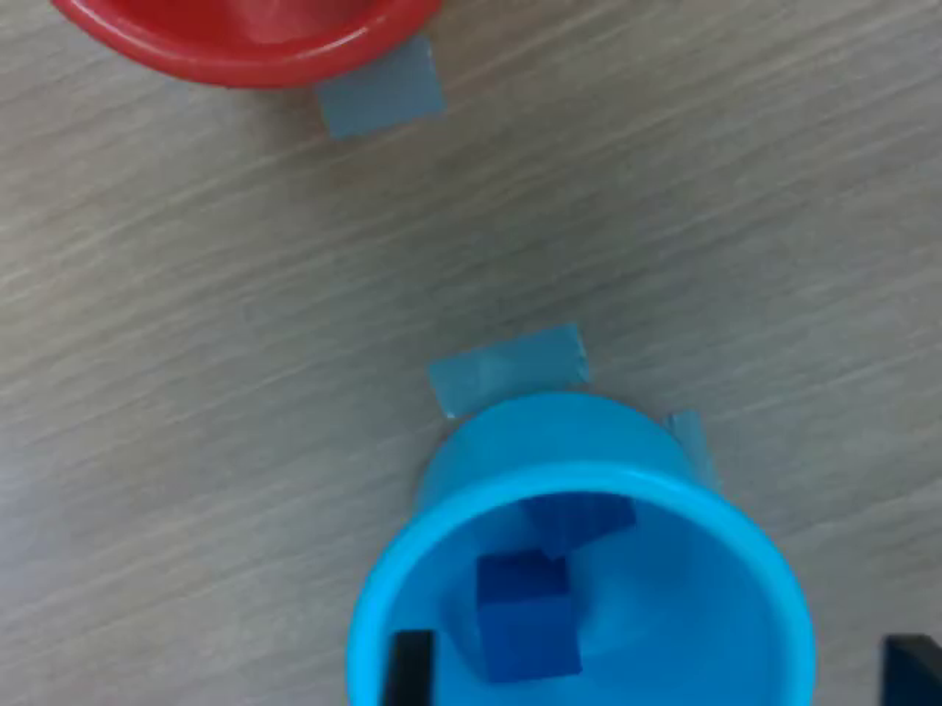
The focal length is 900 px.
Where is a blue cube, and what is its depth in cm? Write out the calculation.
Pixel: (524, 599)
Edge pixels: (478, 621), (575, 609)
Apparent size = sqrt((575 - 478)**2 + (621 - 609)**2) = 98 px
Actual size ~ 2.6 cm
Depth = focal length * actual size / apparent size = 900 * 2.6 / 98 = 23.9 cm
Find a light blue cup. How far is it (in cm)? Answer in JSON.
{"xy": [692, 606], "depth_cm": 24.8}
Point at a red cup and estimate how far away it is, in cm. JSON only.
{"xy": [318, 50], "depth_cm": 16.0}
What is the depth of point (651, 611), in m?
0.262
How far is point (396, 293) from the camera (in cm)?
24.8
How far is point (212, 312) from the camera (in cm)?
25.2
